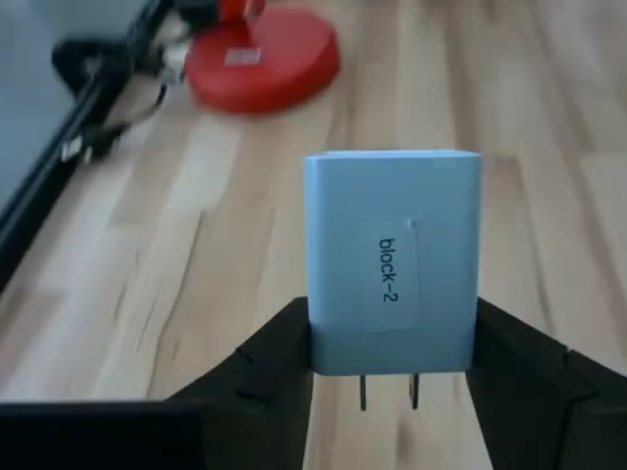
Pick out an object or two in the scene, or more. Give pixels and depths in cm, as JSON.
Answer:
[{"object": "small light-blue plug-in charger block", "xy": [389, 263], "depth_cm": 8.3}]

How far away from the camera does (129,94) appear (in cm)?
42.4

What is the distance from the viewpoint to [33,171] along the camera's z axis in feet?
1.18

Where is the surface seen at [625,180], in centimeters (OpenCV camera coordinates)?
(21.4, -3.7, 27.0)

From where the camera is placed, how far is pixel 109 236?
32.8 centimetres

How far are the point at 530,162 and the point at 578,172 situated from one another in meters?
0.03

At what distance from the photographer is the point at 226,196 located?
0.33 m

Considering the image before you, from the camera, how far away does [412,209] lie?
0.264ft

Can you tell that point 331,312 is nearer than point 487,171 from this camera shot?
Yes

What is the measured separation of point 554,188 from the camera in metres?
0.28

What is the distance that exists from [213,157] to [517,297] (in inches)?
10.07

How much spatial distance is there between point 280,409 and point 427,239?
0.134 ft

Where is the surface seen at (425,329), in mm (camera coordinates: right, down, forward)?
(23, 20, 85)

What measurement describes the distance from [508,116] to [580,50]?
115 millimetres

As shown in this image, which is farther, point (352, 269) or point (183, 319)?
point (183, 319)

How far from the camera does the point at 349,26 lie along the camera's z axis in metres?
0.44

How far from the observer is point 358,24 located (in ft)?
1.44

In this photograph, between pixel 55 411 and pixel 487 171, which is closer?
pixel 55 411
